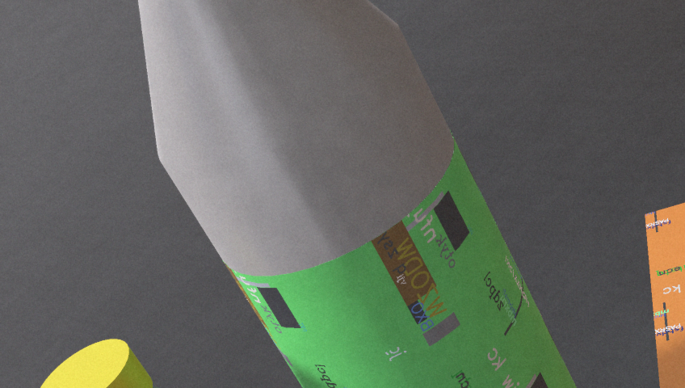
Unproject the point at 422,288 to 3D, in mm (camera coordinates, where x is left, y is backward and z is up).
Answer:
(-22, -318, -25)

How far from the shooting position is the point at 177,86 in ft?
0.988

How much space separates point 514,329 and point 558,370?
31 mm

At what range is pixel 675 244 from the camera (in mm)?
476

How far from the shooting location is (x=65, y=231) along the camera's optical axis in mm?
841

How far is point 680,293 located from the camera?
0.450 metres

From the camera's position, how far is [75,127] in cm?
103.7

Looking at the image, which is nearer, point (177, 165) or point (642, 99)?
point (177, 165)

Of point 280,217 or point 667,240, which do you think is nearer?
point 280,217

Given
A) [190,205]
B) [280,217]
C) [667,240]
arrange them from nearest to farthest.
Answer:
[280,217], [190,205], [667,240]

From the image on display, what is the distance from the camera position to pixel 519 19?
781 mm

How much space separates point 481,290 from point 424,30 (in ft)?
1.754

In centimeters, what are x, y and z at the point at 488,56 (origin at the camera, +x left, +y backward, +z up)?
(-9.4, -75.4, 8.8)

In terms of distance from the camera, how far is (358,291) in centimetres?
31.4

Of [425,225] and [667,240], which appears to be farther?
[667,240]

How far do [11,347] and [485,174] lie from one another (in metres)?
0.313

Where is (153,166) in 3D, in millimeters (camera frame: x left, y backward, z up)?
(139, -869, 21)

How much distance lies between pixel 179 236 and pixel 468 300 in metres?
0.440

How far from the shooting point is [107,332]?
67.9 cm

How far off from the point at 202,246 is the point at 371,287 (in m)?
0.414

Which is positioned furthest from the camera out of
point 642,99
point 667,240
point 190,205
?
point 642,99

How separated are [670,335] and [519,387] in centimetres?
11.3

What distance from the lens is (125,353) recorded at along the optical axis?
1.078 feet
